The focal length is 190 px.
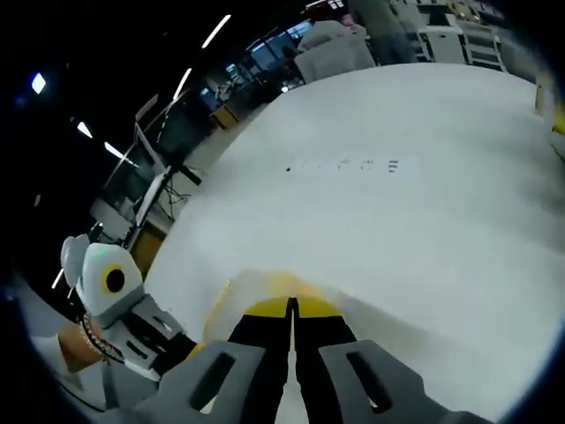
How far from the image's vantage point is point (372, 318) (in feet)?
0.511

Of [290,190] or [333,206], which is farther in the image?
[290,190]

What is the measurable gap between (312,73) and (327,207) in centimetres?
110.9

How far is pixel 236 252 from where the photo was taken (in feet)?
1.089

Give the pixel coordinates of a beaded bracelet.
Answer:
[93, 341]

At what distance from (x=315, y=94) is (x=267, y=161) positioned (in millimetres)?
399

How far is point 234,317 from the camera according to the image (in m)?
0.248

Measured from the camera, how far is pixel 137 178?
3.331 m

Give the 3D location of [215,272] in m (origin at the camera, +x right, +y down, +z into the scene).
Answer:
(-0.145, 0.111, 0.333)

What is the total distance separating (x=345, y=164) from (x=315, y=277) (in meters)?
0.193

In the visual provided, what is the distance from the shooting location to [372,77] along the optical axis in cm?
46.7

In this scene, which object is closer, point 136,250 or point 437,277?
point 437,277

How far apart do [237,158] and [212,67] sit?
18.795 ft

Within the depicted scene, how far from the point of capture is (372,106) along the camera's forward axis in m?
0.362

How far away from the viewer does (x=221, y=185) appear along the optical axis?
55.6 centimetres

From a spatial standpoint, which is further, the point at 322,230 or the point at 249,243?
the point at 249,243

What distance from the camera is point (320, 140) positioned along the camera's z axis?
1.271 ft

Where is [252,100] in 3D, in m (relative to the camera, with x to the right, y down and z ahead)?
(-1.095, -3.310, 4.558)
